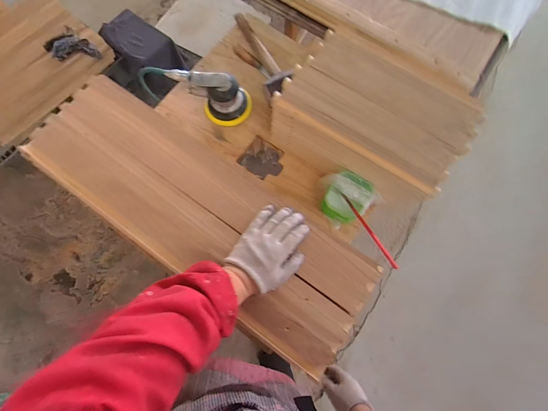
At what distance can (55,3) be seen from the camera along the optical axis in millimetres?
1434

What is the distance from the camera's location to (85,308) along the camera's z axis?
1.36 metres

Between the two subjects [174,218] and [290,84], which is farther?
[290,84]

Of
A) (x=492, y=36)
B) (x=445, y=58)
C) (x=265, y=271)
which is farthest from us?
(x=492, y=36)

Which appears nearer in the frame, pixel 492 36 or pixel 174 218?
pixel 174 218

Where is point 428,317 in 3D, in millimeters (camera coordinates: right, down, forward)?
(736, 534, 1283)

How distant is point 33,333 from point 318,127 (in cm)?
171.6

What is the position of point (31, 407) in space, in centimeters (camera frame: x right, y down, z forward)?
(-17.5, 14.6, 19.4)

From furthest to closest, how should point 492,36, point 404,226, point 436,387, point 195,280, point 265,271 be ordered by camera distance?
point 404,226
point 436,387
point 492,36
point 265,271
point 195,280

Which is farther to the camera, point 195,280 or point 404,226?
point 404,226

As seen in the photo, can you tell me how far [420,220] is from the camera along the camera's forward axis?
1455 mm

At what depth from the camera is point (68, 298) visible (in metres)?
1.38

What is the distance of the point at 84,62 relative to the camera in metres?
1.38

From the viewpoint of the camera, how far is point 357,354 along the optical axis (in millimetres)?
1311

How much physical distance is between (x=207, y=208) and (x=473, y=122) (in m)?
0.55

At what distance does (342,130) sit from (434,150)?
0.609 feet

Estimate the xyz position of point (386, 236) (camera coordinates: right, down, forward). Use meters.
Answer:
(0.616, 0.168, 1.472)

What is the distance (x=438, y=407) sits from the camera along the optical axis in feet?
3.98

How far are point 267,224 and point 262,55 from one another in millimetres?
507

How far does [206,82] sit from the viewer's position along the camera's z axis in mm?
623

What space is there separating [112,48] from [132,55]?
0.499 feet

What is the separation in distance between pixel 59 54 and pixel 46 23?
225mm

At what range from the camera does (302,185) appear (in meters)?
0.65
